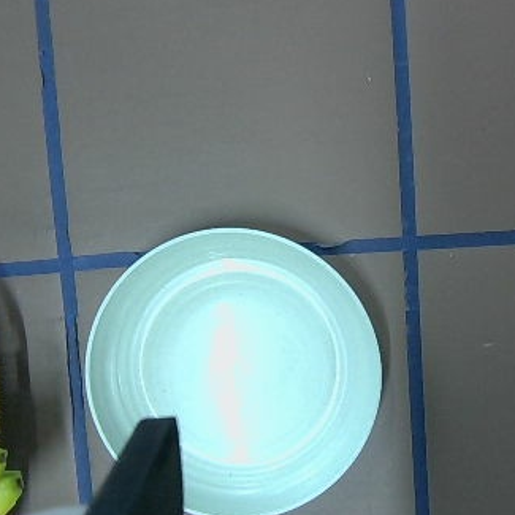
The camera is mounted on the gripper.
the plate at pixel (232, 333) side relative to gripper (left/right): Left
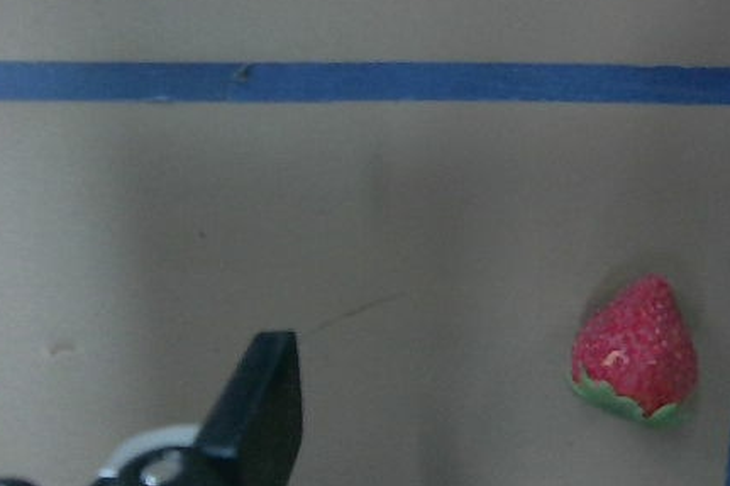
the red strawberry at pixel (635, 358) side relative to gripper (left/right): Right
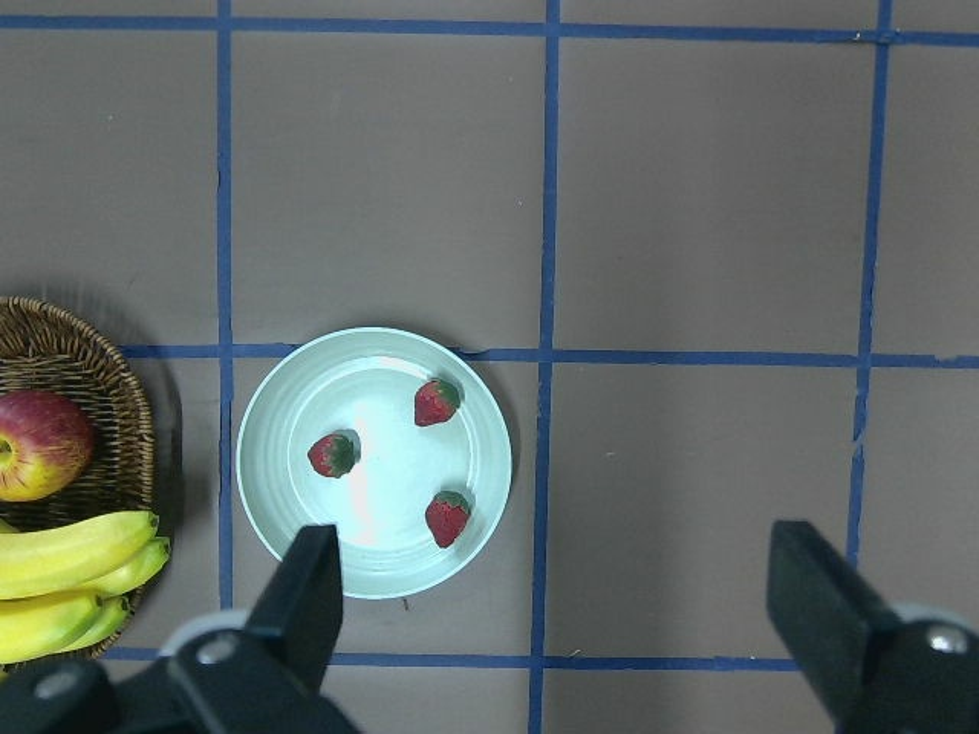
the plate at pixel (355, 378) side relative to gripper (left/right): Left
